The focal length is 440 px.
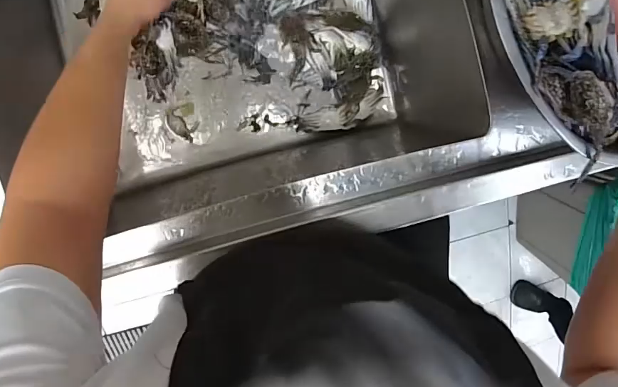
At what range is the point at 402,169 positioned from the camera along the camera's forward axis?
1.697ft

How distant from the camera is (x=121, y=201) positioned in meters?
0.837

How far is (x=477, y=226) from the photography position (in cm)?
147.5

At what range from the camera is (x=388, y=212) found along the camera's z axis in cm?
50.2

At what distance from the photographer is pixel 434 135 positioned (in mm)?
855

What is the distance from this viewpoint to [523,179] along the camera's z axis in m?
0.511

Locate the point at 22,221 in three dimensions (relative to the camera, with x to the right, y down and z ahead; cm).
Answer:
(-19.8, 1.3, 25.8)

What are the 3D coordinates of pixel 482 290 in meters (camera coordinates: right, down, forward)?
(0.683, 0.356, 1.587)

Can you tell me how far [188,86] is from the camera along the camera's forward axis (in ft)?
2.617

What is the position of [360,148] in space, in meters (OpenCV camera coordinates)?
(0.100, -0.088, 0.846)

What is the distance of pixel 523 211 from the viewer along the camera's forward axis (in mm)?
1444

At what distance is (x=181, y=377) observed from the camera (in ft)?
0.643
